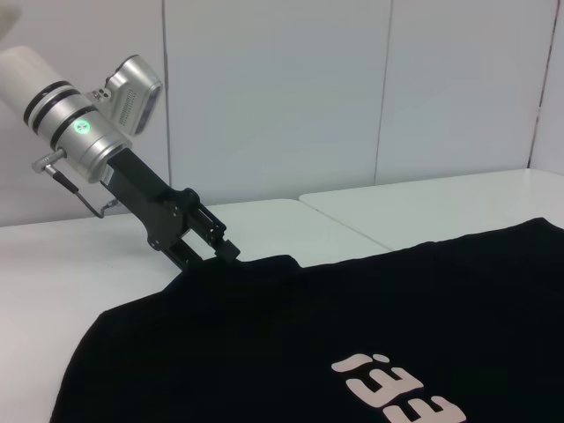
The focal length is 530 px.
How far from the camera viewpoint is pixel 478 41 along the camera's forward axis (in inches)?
39.52

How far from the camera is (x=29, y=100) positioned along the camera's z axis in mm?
529

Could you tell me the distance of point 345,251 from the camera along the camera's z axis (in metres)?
0.68

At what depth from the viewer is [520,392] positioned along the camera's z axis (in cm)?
40.8

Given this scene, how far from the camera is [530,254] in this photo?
2.255 feet

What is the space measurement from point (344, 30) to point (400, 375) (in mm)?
621

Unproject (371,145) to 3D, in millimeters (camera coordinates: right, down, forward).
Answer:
(154, -122, 978)

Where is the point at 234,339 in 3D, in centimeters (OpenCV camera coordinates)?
(-4.5, 10.9, 45.8)

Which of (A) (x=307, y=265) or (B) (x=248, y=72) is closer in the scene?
(A) (x=307, y=265)

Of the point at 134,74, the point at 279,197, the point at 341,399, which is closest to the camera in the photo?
the point at 341,399

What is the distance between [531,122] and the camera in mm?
1136

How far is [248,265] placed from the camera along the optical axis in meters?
0.61

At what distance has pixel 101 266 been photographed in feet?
2.02

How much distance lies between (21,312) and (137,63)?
277mm

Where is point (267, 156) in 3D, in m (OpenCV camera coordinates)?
(-0.033, -0.093, 0.887)

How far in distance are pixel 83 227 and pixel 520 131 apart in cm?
88.4

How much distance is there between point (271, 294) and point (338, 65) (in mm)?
496

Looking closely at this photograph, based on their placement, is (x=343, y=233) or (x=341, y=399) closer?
(x=341, y=399)

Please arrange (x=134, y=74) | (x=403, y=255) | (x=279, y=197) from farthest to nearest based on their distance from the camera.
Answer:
(x=279, y=197) → (x=403, y=255) → (x=134, y=74)

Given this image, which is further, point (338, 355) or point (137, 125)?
point (137, 125)

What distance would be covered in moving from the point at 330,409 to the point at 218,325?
0.456 ft

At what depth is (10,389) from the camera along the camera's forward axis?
40.7 centimetres

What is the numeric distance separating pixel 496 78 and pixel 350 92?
0.33m
